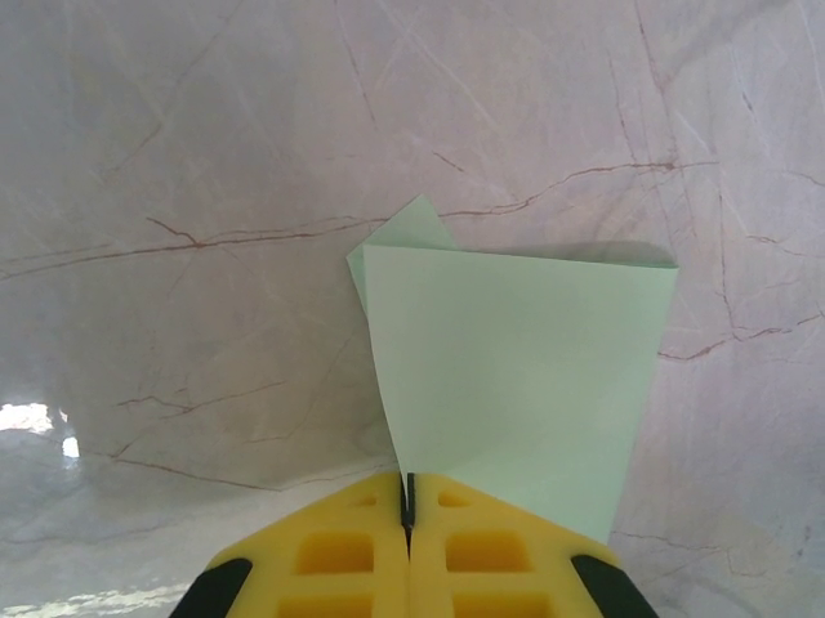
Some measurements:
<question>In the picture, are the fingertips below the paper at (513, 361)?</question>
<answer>yes</answer>
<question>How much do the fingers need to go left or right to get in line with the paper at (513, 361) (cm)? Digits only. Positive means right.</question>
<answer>+2.2</answer>
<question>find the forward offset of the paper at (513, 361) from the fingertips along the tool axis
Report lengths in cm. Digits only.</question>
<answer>2.4</answer>
